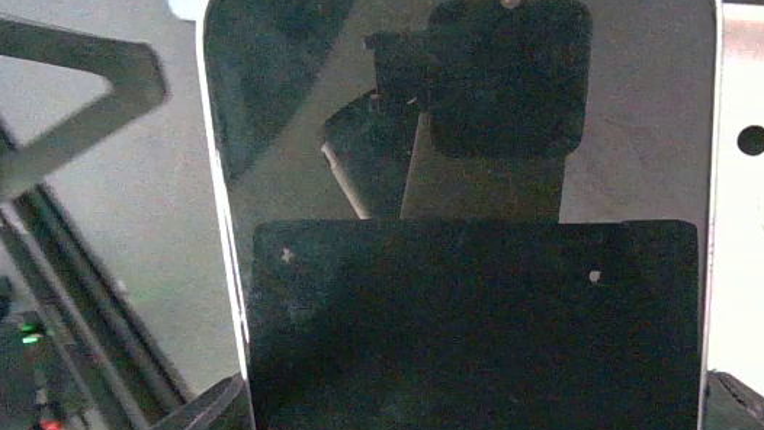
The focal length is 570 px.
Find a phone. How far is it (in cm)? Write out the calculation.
Pixel: (469, 297)
Edge pixels: (224, 246), (709, 239)
Span in the image = sqrt((709 - 224)^2 + (246 - 239)^2) = 485 px
Real span ≈ 7.0 cm
Depth = focal length * real span / span in the image = 570 * 7.0 / 485 = 8.2 cm
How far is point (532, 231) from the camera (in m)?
0.080
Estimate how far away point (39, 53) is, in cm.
14.7
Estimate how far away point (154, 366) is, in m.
0.264
